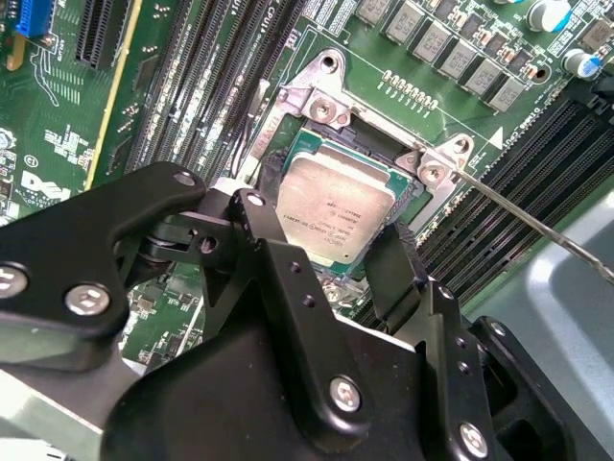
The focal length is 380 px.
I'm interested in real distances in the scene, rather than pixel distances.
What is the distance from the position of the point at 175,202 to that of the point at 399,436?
0.239ft

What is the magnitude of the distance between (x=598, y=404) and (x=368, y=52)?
0.136 m

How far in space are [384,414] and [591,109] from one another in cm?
11.2

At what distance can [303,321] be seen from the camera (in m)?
0.074

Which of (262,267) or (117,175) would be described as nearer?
(262,267)

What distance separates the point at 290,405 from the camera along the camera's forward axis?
65 mm

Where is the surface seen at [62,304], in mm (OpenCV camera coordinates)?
(-38, 12, 59)

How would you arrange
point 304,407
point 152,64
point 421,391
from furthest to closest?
point 152,64 → point 421,391 → point 304,407

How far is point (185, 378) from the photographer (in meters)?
0.061

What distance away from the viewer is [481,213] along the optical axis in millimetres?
154

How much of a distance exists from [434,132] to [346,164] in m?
0.033

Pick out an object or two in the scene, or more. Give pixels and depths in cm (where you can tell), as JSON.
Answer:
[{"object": "chip", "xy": [335, 207], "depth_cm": 14.5}, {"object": "socket", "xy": [408, 188], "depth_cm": 14.4}, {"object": "thin wire lever", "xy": [560, 239]}]

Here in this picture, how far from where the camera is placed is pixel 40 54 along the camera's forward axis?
0.409 feet

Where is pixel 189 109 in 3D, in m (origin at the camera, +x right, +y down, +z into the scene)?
(-0.040, -0.041, 0.131)

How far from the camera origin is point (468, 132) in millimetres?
135

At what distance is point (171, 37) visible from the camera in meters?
0.118

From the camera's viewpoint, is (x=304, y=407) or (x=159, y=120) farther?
(x=159, y=120)

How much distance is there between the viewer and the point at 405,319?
12.0cm
